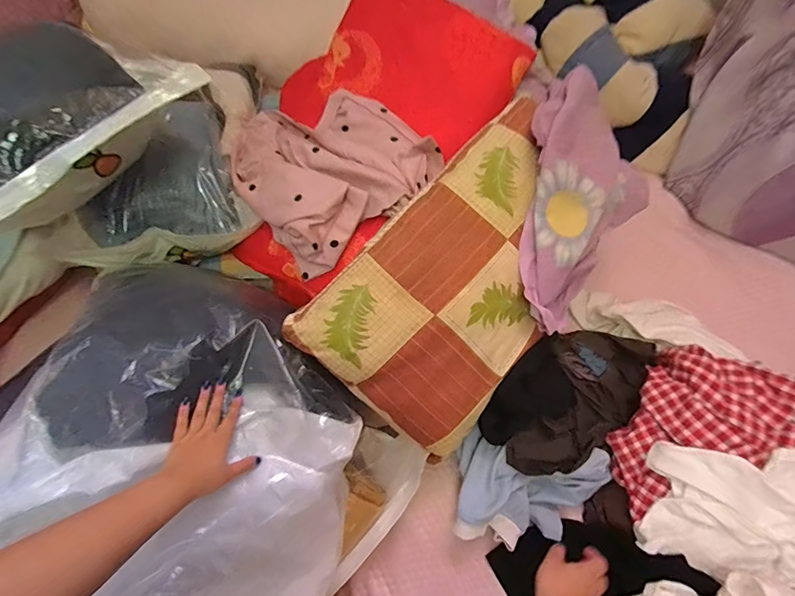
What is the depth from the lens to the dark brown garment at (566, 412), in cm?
71.7
